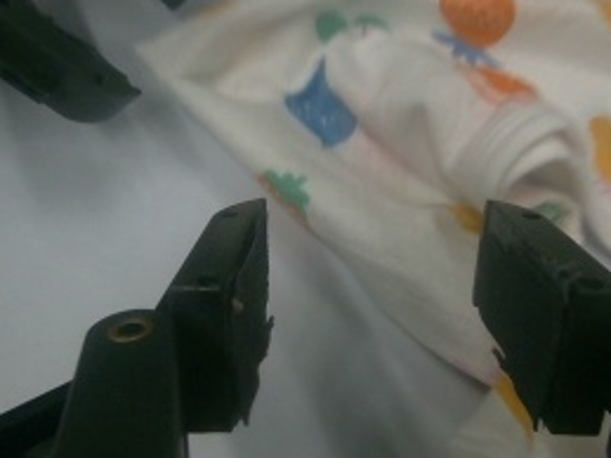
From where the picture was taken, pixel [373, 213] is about 0.14m away.
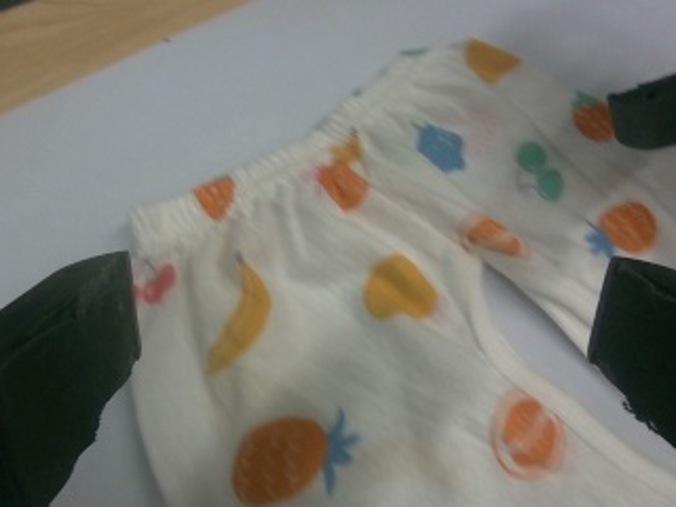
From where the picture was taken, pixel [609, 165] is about 0.24m away.
